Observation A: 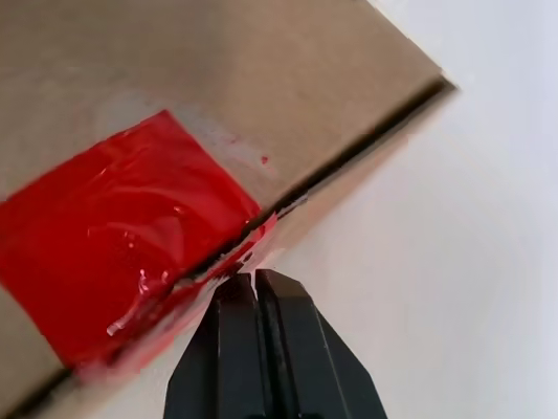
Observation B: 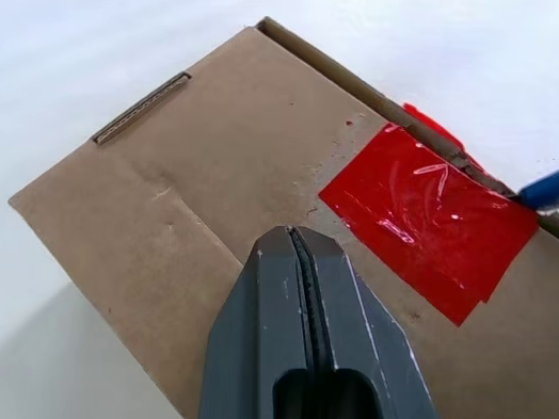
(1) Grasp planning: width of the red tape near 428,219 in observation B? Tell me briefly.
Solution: Something like 4.8 cm.
